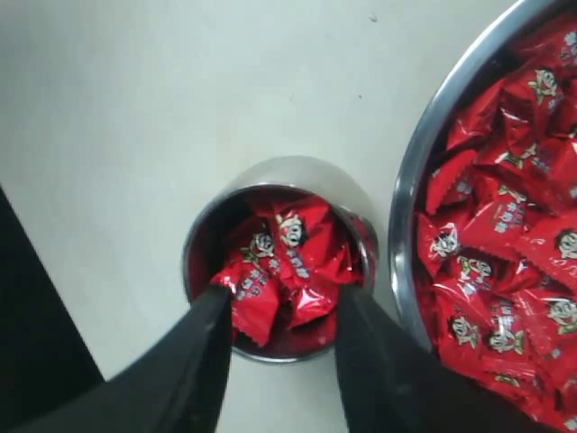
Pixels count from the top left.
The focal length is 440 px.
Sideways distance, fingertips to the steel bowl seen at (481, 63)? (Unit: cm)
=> 7.4 to the right
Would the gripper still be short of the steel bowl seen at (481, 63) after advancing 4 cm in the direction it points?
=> Yes.
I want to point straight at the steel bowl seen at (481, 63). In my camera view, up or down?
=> up
